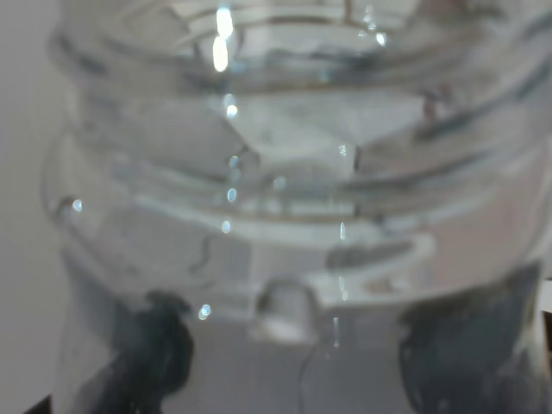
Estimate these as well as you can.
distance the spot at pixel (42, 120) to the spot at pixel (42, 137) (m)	0.010
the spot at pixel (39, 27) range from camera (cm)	28.6
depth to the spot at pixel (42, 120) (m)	0.283
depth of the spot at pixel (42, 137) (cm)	28.0
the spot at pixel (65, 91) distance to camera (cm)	28.8
